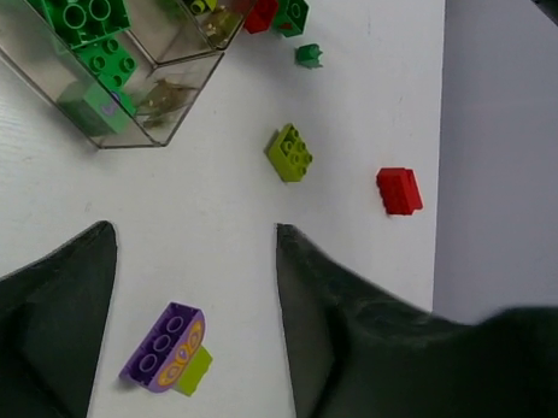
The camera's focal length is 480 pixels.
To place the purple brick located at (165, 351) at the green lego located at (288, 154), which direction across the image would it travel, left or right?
right
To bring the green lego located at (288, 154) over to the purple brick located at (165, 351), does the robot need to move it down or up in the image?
down
